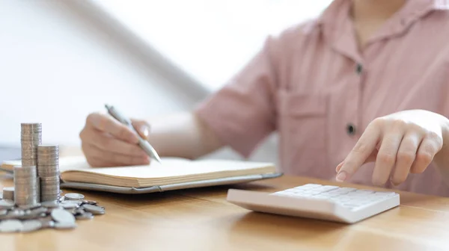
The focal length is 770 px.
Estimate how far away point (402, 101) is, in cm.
127.7
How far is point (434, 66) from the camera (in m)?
1.25
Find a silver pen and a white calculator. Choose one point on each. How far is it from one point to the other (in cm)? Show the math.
Silver pen: pixel (130, 125), depth ≈ 112.9 cm
White calculator: pixel (318, 202), depth ≈ 80.8 cm
Gap across the image ≈ 24.9 cm
Depth gap = 112.9 - 80.8 = 32.1 cm
Total distance = √(gap across the image² + depth gap²) = √(24.9² + 32.1²) = 40.6 cm
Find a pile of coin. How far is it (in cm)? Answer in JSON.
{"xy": [49, 172], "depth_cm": 86.6}
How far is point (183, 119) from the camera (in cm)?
146.7
